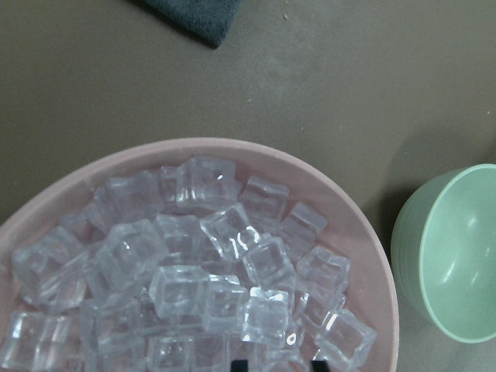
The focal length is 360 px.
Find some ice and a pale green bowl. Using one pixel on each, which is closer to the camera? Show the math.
Ice: at (304, 224), depth ≈ 19.6 cm
Pale green bowl: at (443, 243), depth ≈ 32.2 cm
Comparison: 19.6 < 32.2
Closer to the camera: ice
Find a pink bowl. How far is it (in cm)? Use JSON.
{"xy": [349, 234], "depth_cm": 18.9}
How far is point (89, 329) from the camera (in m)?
0.17
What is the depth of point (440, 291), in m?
0.31
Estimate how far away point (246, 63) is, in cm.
25.6
